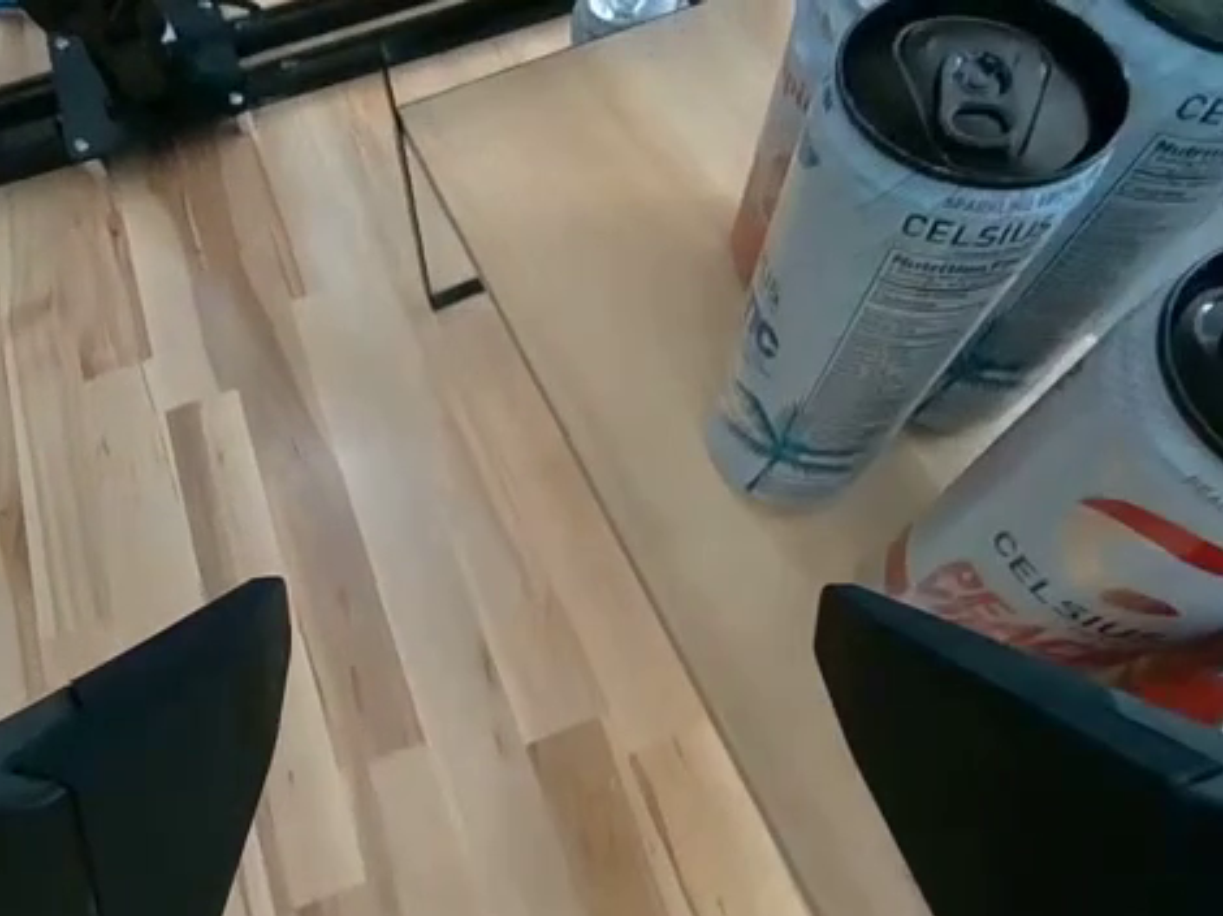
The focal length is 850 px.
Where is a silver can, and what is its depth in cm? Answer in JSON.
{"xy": [966, 115], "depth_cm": 16.1}
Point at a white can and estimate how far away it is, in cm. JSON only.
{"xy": [1117, 534], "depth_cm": 15.3}
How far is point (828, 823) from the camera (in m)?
0.249
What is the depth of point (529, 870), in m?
0.382
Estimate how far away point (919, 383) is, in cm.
21.6
